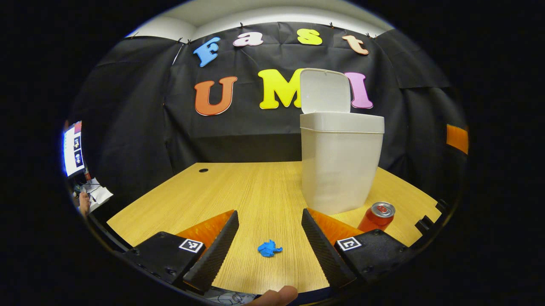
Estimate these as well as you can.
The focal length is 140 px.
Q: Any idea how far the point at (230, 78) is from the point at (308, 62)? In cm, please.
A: 48.5
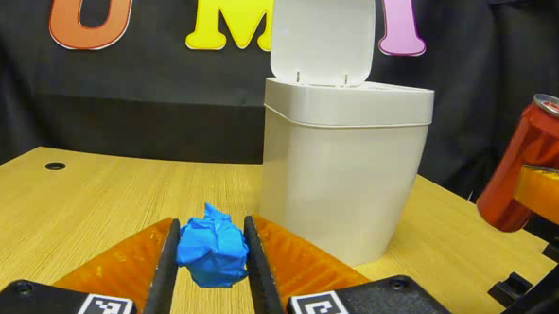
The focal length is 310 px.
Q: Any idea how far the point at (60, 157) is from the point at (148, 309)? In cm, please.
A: 73.9
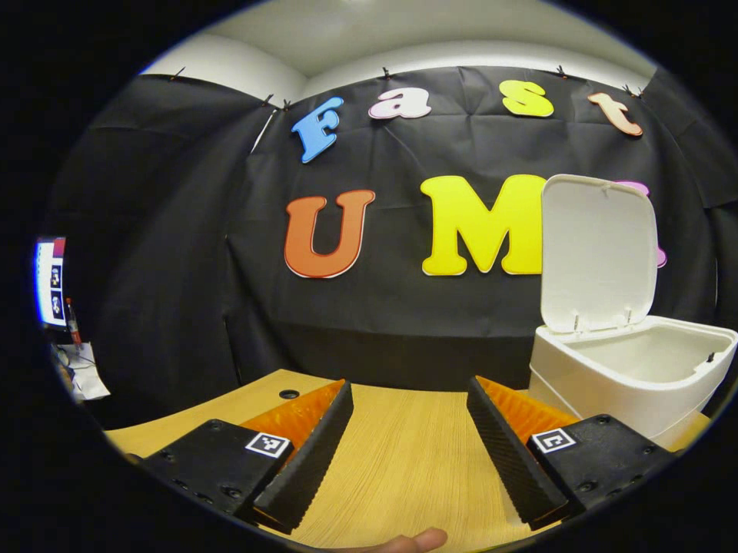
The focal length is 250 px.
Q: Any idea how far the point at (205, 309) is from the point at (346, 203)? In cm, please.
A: 58.0
